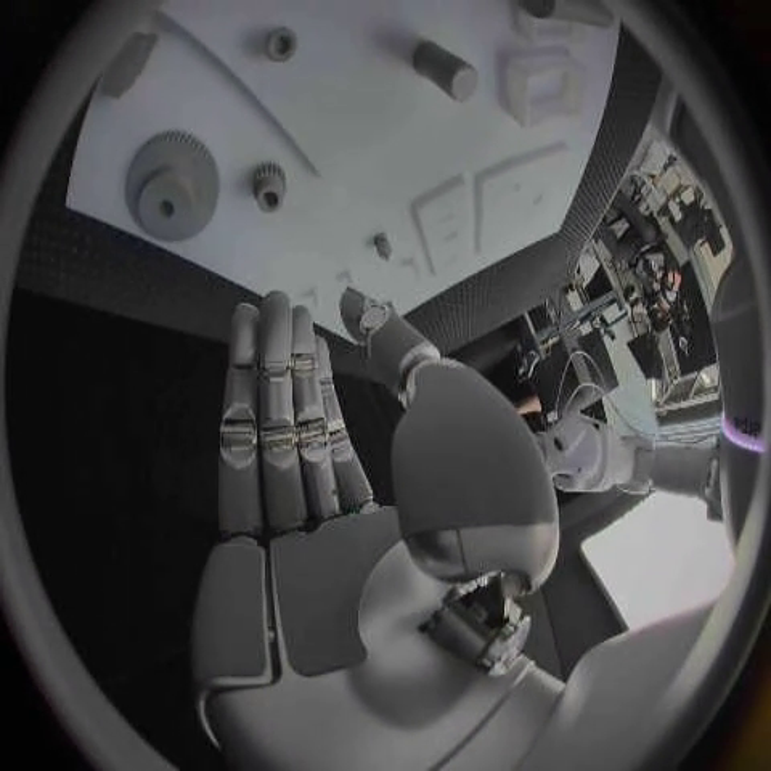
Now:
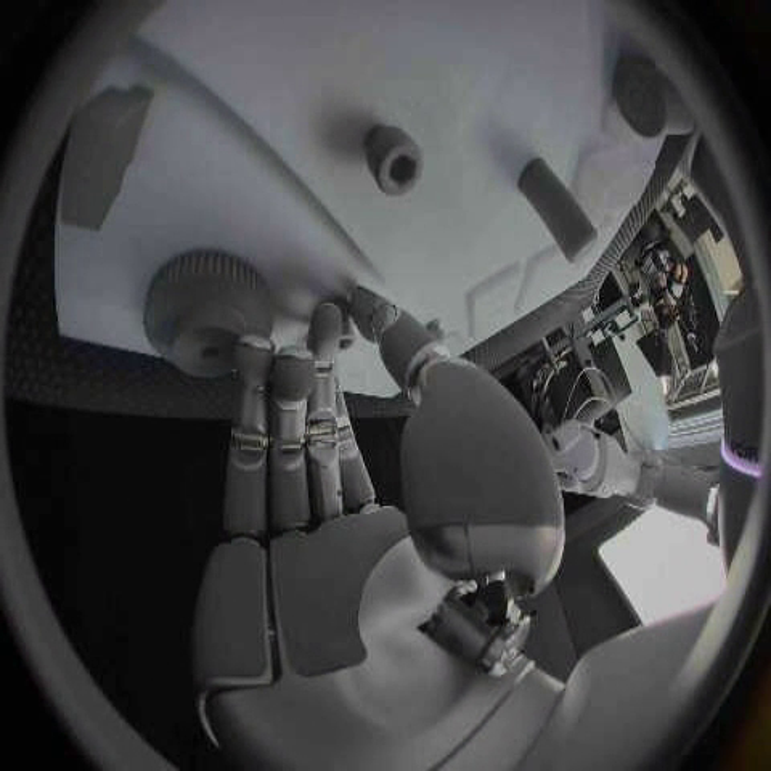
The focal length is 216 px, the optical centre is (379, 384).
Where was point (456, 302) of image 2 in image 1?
[401, 215]
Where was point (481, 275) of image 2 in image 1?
[420, 184]
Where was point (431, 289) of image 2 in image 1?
[366, 190]
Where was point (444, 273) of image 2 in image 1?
[373, 168]
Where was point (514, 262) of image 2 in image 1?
[457, 175]
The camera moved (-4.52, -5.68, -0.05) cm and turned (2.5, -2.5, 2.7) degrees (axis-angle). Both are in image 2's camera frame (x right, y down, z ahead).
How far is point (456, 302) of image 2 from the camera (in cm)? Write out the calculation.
Match in image 1: (401, 215)
Lens distortion: too large to triangulate
Depth ≈ 17.4 cm
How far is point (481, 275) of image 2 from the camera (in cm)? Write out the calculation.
Match in image 1: (420, 184)
Lens distortion: too large to triangulate
Depth ≈ 14.9 cm
